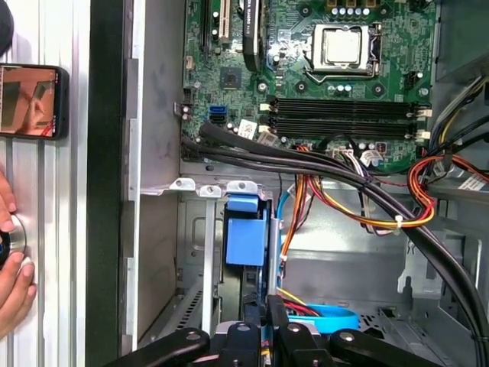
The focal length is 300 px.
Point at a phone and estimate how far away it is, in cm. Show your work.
Position in the image: (34, 95)
Endpoints: (33, 137), (34, 65)
Span in the image = sqrt((34 - 33)**2 + (137 - 65)**2) = 72 px
Real span ~ 7.9 cm
Depth = focal length * real span / span in the image = 300 * 7.9 / 72 = 32.9 cm
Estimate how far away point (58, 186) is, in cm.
35.0
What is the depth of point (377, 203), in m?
0.242
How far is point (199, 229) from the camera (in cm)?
33.3
